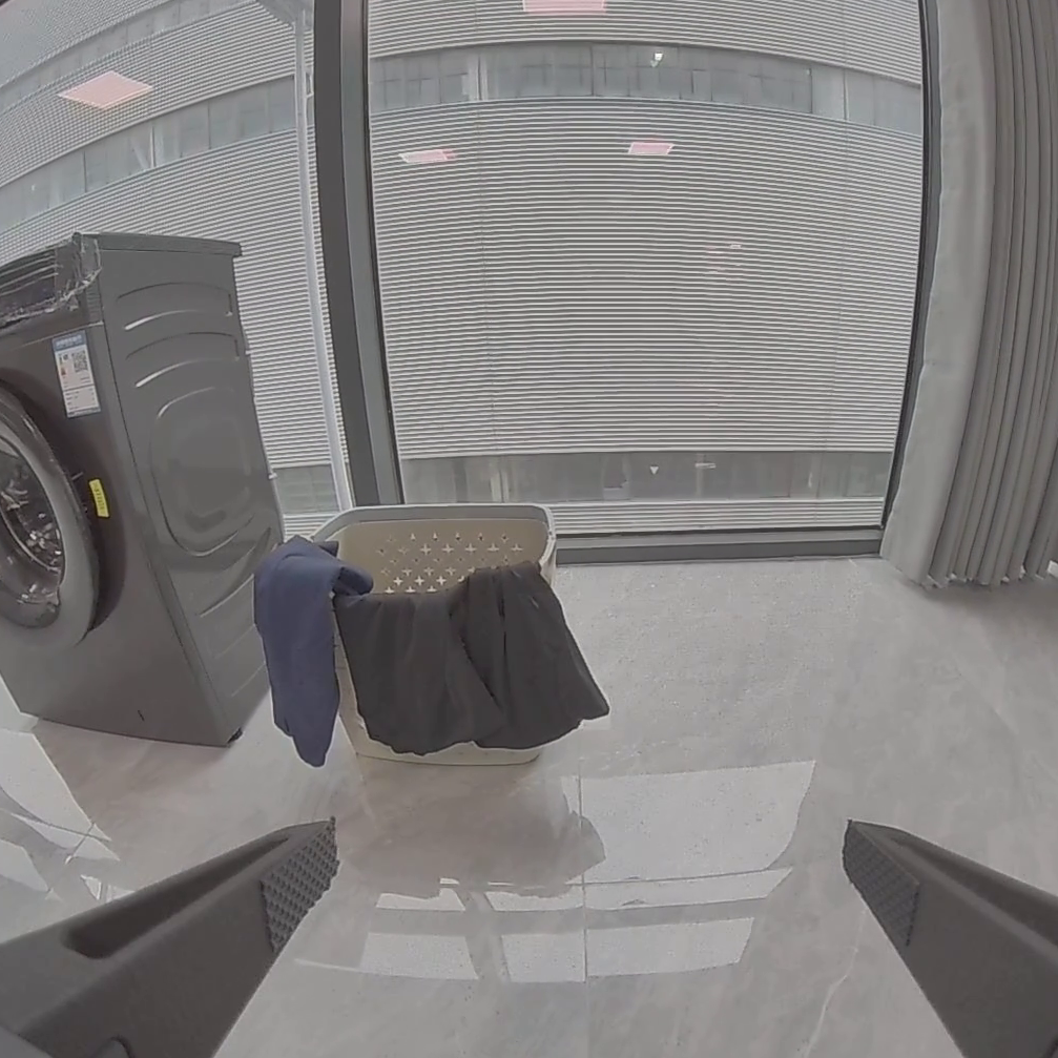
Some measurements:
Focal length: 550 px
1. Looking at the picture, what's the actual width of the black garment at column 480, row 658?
21.6 cm
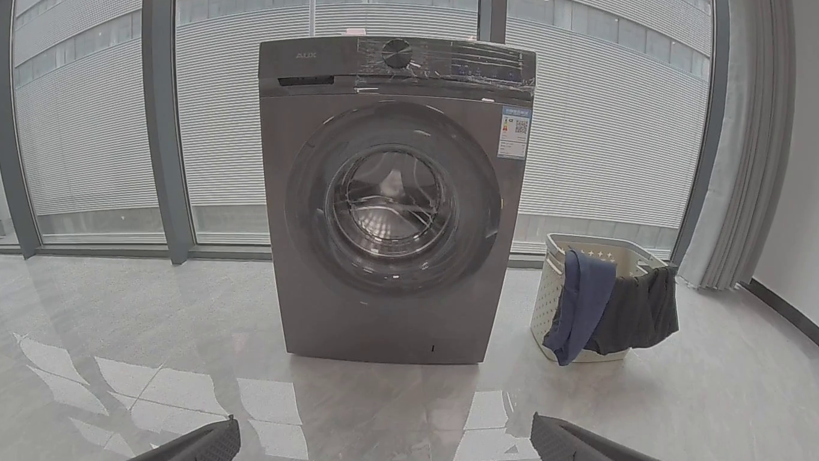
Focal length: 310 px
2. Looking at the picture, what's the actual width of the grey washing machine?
57.8 cm
